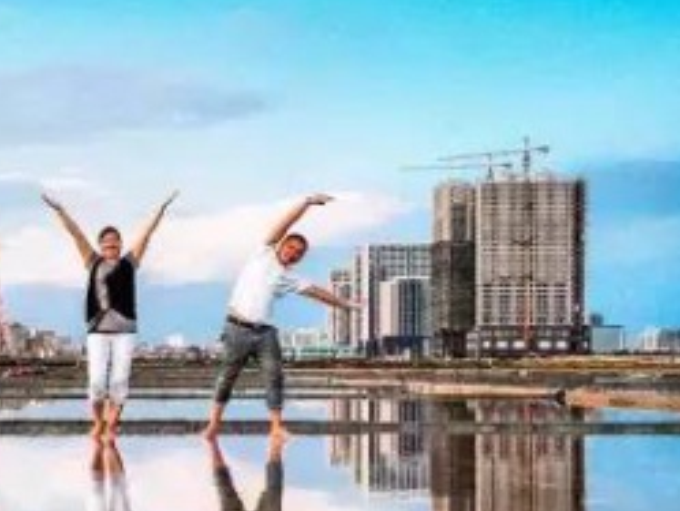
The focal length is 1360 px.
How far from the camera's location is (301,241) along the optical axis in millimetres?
16489

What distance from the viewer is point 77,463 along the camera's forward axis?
46.8 feet

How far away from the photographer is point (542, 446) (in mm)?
17044

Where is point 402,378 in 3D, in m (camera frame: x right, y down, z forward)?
(2.56, 5.11, 56.58)

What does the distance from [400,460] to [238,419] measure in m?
9.35

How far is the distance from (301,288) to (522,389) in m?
23.5

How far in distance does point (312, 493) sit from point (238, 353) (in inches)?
215

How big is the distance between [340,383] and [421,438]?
99.0 ft

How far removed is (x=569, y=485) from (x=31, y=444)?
752cm

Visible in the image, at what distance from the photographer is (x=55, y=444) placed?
17.1 metres

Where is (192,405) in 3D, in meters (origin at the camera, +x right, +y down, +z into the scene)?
(-3.22, 3.29, 29.47)

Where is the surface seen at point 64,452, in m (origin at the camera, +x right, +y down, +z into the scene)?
(-3.27, 2.34, 15.79)

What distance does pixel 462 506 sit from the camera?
35.4 feet

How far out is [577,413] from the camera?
25.3 metres

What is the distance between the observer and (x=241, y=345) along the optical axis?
16.8 metres

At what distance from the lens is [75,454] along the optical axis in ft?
50.4

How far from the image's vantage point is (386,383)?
48184 mm
